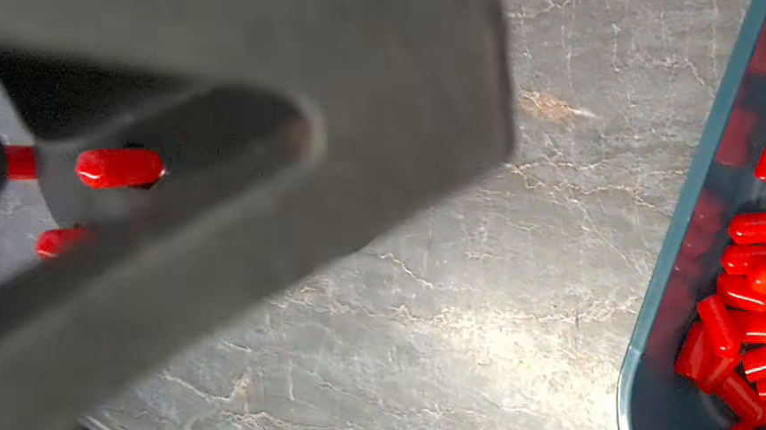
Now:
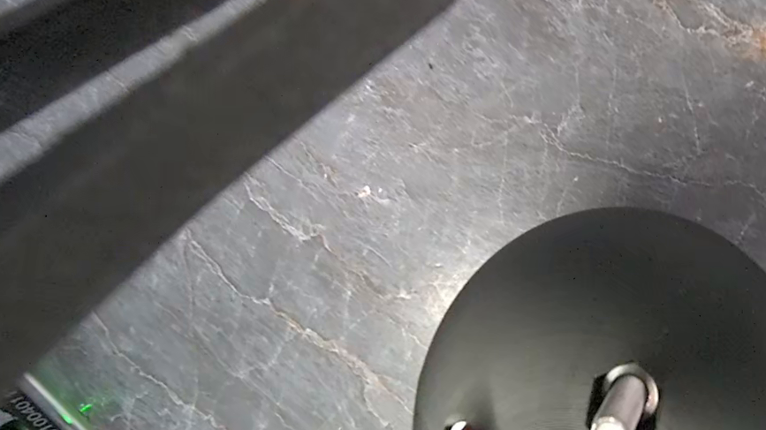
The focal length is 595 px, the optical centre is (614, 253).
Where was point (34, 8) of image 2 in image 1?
moved
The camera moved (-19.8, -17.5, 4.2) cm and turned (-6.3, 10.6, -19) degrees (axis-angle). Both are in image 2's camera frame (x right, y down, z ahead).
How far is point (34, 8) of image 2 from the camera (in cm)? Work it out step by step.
In image 1: it moved, so can't triangulate
Depth by eye: about 8.1 cm
